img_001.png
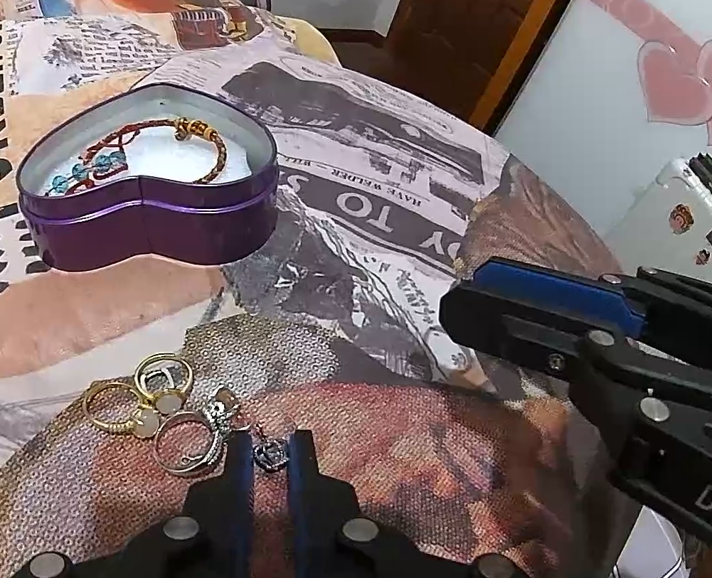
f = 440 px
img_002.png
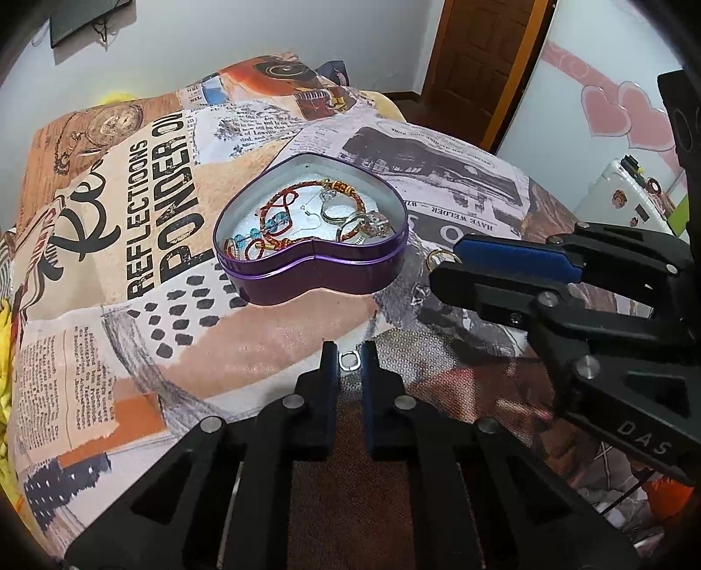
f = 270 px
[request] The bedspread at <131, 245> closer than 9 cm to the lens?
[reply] No.
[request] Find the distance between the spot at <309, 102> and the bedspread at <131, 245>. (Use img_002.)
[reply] 31.4 cm.
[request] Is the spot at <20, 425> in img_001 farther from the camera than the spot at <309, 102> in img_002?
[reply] No.
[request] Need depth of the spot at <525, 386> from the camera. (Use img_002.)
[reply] 11.3 cm.
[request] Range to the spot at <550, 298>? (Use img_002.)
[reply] 6.6 cm.
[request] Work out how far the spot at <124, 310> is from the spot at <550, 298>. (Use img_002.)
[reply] 21.2 cm.
